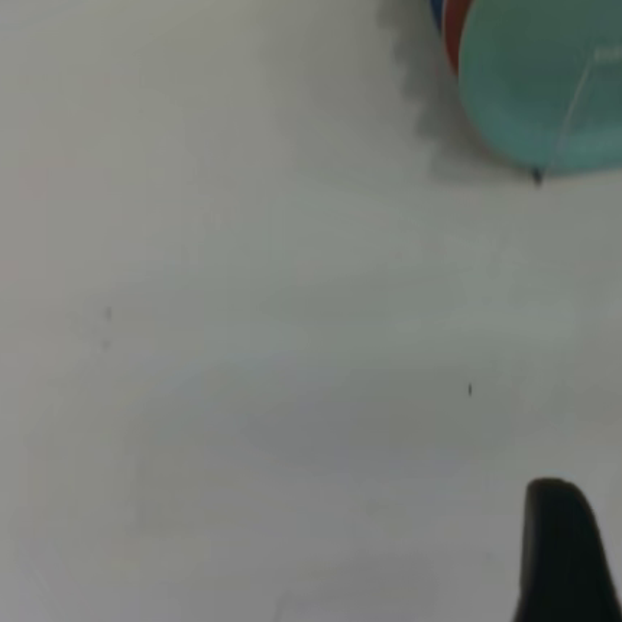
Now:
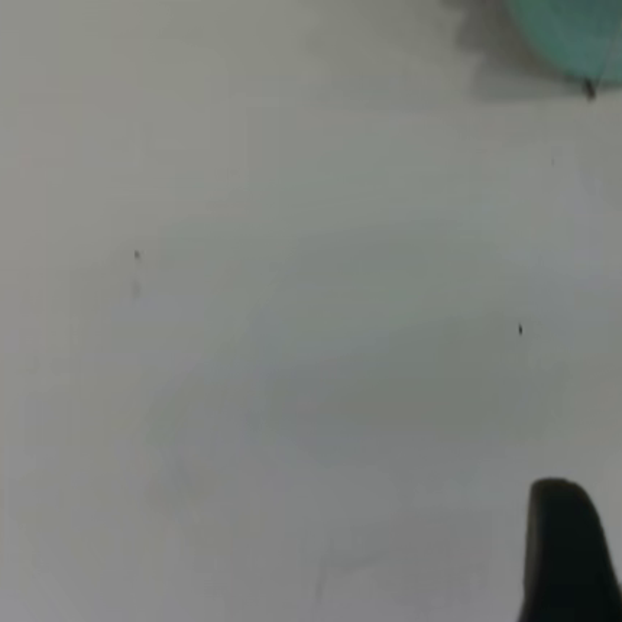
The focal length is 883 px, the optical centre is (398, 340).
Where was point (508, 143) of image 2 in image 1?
[464, 225]
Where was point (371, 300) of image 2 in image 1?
[336, 368]
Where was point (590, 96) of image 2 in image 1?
[538, 182]
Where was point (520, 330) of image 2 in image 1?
[475, 397]
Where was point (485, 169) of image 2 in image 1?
[443, 248]
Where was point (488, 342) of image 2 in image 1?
[445, 408]
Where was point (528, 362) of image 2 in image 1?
[483, 427]
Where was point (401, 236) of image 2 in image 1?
[365, 309]
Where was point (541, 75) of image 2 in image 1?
[494, 164]
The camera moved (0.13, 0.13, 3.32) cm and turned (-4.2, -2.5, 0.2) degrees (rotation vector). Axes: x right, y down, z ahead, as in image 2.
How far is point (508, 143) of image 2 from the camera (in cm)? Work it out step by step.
Same point in image 1: (464, 225)
Lens distortion: small
Corrected for the turn = (464, 225) rotated by (4.2, 2.5, -0.2) degrees = (503, 157)
Disparity in y = 157 − 143 = 14 px
Pixels from centre = 157 − 340 = -183 px
Depth = (focal length × move down − pixels from centre × move ahead) ÷ disparity = (883 × 0.13 − (-183) × 3.32) ÷ 14 = (114.79 − (-607.56)) ÷ 14 = 722.35 ÷ 14 = 51.6 cm
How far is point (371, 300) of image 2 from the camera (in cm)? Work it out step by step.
Same point in image 1: (336, 368)
Lens distortion: small
Corrected for the turn = (336, 368) rotated by (4.2, 2.5, -0.2) degrees = (375, 303)
Disparity in x = 375 − 371 = 4 px, too small to triangulate
Depth by eye ≈ 47.7 cm
